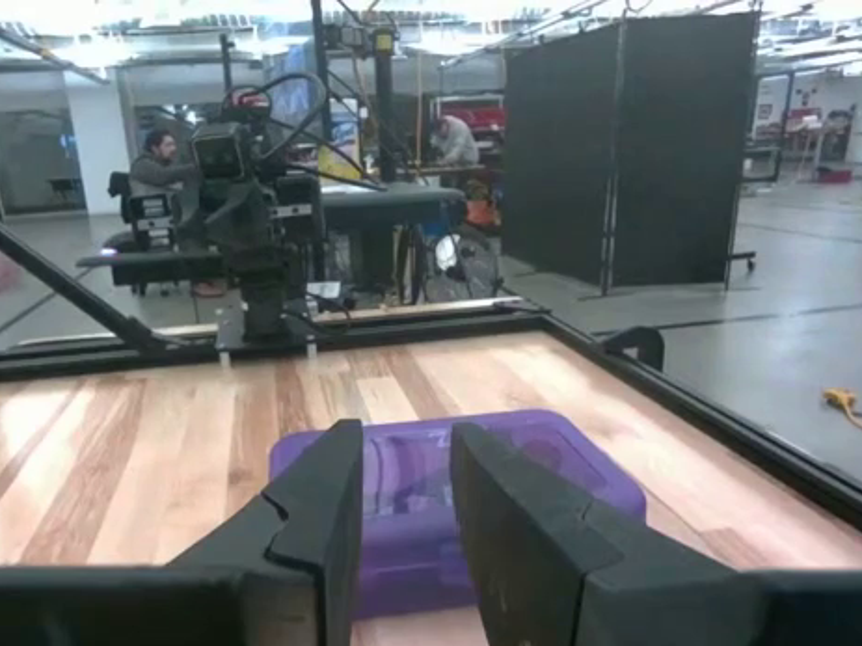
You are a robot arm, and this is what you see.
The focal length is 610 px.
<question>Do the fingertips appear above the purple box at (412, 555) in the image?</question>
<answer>Yes.</answer>
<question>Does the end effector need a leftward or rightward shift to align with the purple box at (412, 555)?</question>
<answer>My answer: right.</answer>
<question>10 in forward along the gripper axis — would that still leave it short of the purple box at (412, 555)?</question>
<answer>no</answer>
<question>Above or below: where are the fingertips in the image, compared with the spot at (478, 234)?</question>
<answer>In the image, the fingertips are below the spot at (478, 234).</answer>
